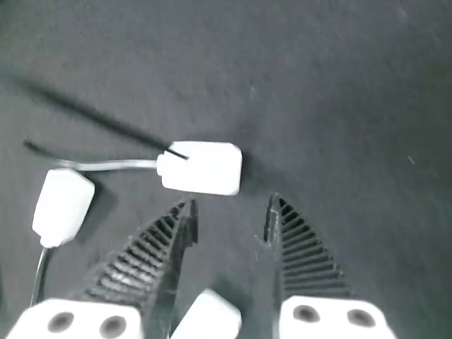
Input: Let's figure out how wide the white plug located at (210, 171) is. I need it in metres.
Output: 0.033
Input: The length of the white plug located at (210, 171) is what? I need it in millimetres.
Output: 56
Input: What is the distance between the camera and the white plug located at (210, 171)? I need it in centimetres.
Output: 19.5
